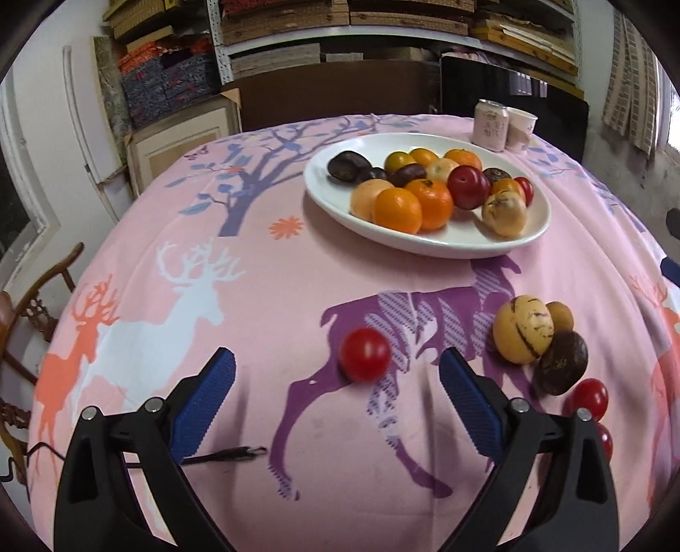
Suppose the fingers open to 5 cm. Is the red tomato at (365,355) narrow enough to slip between them? Yes or no?
Yes.
Which way must the red tomato at (365,355) move to reach the pink drink can at (490,125), left or right?
right
Which direction, right or left, gets the striped yellow melon at (523,329) over to the red tomato at (365,355)?
left
Against the red tomato at (365,355), is the paper cup at (519,130) positioned right or left in this shot?
right
From the camera's point of view, does the red tomato at (365,355) need to move closer or farther to get to the paper cup at (519,130)?
farther
If the red tomato at (365,355) were slid to the white oval plate at (429,243), which way would it move in the image, down or up?
up
With the pink drink can at (490,125) as the reference, is the white oval plate at (429,243) down or up on screen?
down
Would carrying the white oval plate at (429,243) to the pink drink can at (490,125) move it farther from the camera or closer to the camera?
farther
